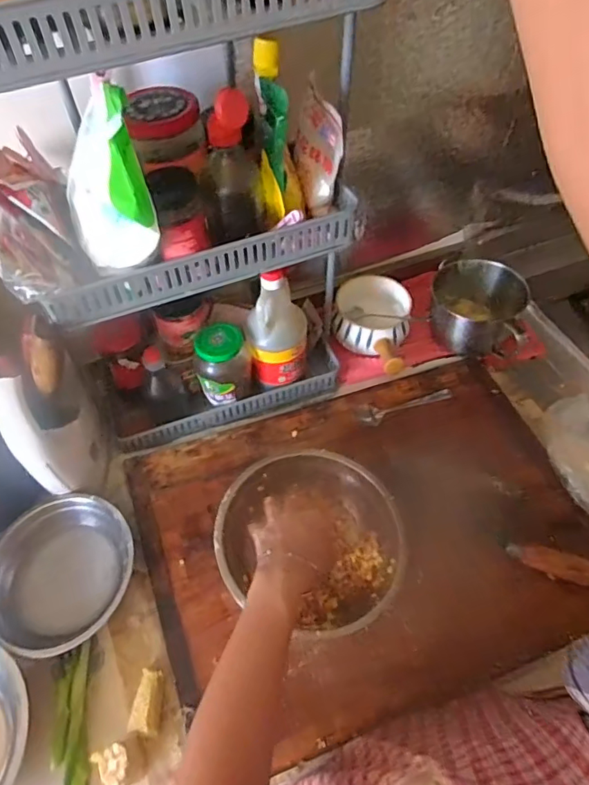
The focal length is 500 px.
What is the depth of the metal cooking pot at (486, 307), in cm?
80.7
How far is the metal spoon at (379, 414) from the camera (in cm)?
72.2
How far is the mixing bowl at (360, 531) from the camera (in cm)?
59.2
